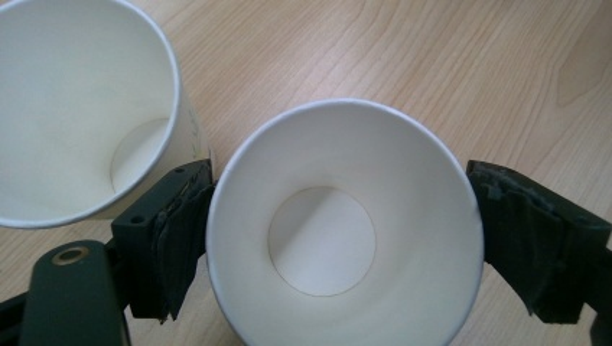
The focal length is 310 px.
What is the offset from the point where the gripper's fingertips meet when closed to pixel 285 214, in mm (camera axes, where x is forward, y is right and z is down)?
(45, -20, 18)

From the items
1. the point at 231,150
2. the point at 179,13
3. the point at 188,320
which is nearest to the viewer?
the point at 188,320

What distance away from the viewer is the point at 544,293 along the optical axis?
0.07 m

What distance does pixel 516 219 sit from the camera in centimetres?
7.3

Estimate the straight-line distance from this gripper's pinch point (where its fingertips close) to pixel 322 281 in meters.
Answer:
0.06

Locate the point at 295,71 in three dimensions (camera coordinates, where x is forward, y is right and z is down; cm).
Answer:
(18.1, -0.6, -5.9)

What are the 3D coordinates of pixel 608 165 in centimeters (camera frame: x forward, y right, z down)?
(17.1, 16.6, -0.5)

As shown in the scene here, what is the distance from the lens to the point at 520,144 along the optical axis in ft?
0.57

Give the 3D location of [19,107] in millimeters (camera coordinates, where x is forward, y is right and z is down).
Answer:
(107, -99, -23)

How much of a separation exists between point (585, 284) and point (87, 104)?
0.17 m

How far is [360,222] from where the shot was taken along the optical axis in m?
0.16

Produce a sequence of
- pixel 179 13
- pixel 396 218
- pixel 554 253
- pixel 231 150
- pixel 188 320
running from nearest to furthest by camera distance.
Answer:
1. pixel 554 253
2. pixel 396 218
3. pixel 188 320
4. pixel 231 150
5. pixel 179 13

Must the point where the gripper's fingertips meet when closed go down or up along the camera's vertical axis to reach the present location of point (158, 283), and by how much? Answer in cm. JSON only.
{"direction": "down", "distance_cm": 2.2}

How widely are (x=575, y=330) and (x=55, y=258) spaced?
0.20m

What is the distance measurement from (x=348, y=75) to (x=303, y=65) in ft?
0.09

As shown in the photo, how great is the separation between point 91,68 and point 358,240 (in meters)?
0.14

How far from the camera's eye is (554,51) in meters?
0.19

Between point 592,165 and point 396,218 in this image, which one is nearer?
point 396,218

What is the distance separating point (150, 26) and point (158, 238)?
0.07m

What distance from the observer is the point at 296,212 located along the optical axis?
0.16 meters

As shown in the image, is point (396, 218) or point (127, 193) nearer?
point (127, 193)

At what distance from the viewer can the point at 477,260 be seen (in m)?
0.08

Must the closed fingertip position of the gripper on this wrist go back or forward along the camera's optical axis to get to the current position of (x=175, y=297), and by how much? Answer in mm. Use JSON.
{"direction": "back", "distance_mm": 38}

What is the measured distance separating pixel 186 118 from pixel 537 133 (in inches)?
7.28

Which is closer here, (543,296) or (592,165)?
(543,296)

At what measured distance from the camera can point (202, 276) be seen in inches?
5.99

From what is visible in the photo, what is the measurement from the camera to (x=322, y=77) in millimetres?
180
